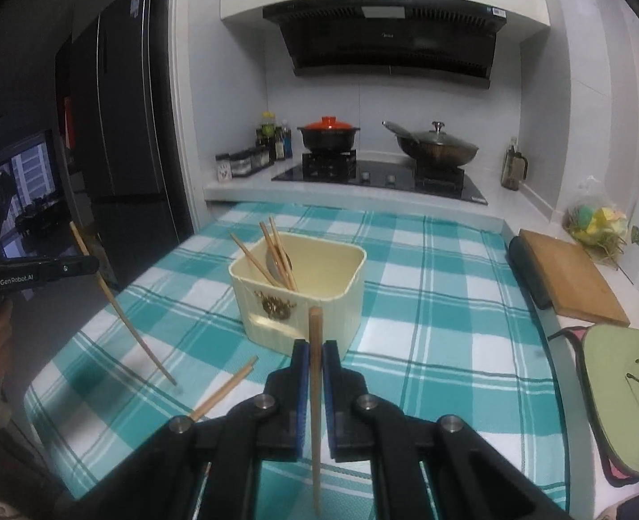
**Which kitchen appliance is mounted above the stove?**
A black range hood

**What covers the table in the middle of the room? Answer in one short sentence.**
The table is covered with a teal and white checked tablecloth.

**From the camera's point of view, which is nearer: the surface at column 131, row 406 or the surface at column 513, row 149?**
The surface at column 131, row 406

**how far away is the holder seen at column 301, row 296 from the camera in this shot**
Roughly 0.297 m

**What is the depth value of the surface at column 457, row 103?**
Roughly 0.978 m

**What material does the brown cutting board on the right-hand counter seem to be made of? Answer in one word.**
Wood

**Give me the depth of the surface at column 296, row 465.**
Roughly 0.234 m

